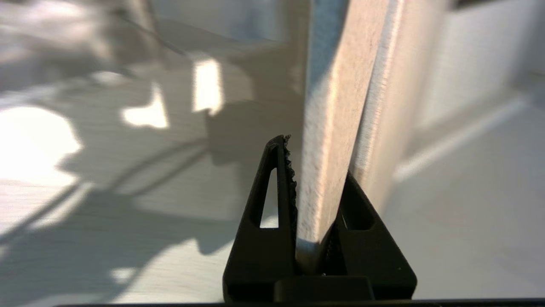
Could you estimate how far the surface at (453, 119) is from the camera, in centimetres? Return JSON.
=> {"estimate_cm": 41.7}
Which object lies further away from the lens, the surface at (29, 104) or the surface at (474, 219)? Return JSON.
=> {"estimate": "surface at (474, 219)"}
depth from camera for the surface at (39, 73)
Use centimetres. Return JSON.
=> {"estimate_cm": 15.6}
